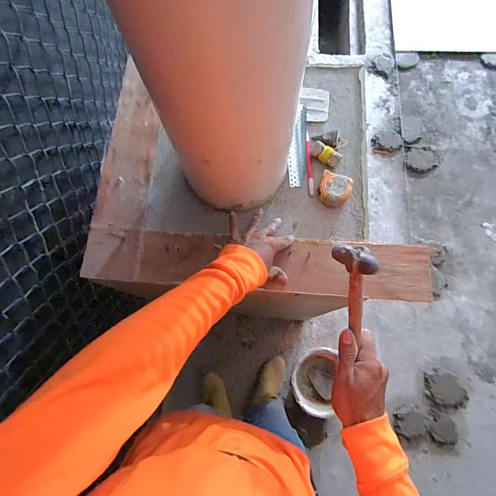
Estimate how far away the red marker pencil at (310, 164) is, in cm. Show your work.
Edges: (306, 132), (312, 197)
Actual size across the view ~ 13.6 cm
Size in the image = sqrt((312 - 306)**2 + (197 - 132)**2) = 65 px
Focal length ~ 320 px
Depth = focal length * actual size / size in the image = 320 * 13.6 / 65 = 67.0 cm
